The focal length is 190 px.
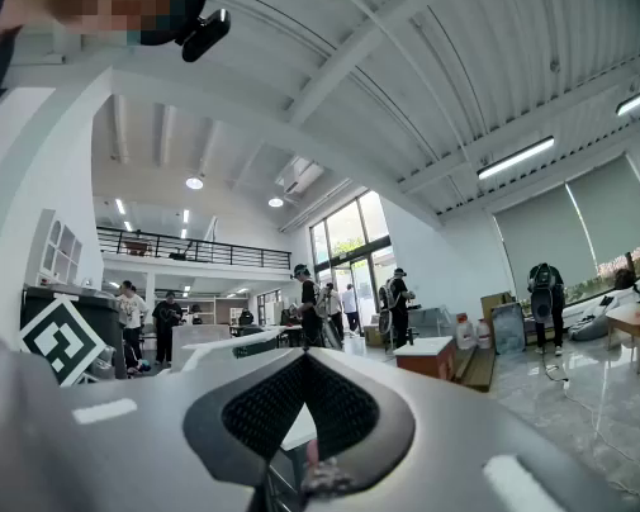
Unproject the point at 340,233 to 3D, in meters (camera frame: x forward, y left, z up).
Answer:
(6.686, -0.718, 0.780)

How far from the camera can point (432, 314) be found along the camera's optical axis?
10.764 feet

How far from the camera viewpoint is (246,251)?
7145mm

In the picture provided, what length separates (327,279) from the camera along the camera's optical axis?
22.735ft

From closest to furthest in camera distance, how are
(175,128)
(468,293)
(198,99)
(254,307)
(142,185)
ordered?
(198,99) → (468,293) → (175,128) → (142,185) → (254,307)

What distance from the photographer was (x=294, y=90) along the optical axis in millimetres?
1241

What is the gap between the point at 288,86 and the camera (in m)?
1.205

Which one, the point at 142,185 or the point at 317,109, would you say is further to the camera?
the point at 142,185

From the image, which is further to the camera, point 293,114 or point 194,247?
point 194,247

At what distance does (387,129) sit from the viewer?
1714 mm

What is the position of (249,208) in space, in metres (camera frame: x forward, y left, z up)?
(7.639, 2.995, 2.023)

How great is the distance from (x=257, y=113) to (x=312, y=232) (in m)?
6.674

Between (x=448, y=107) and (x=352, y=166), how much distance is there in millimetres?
1159

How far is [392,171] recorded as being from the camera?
2.380 metres

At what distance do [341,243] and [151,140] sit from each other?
7328 mm

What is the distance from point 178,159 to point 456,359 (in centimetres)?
910.5

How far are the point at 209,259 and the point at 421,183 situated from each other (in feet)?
22.391

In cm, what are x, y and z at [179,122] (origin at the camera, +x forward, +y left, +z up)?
(409.4, 408.8, 396.4)

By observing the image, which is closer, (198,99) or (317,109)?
(198,99)

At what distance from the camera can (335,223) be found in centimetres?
691.9

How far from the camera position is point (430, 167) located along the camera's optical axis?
225.0 centimetres

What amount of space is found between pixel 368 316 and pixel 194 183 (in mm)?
6569

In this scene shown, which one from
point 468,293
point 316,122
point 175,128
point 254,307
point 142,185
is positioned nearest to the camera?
point 316,122
